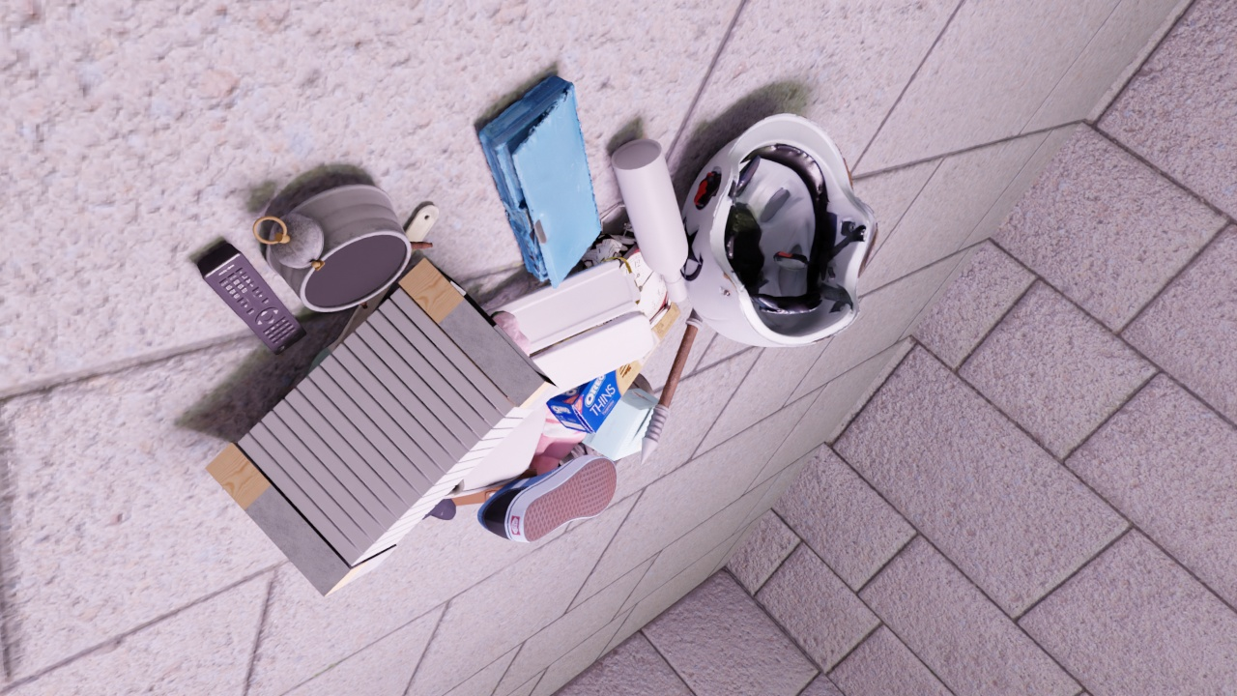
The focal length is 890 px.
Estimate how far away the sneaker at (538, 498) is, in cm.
116.5
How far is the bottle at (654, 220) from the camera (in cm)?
94.2
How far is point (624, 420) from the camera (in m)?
1.157
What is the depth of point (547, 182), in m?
0.800
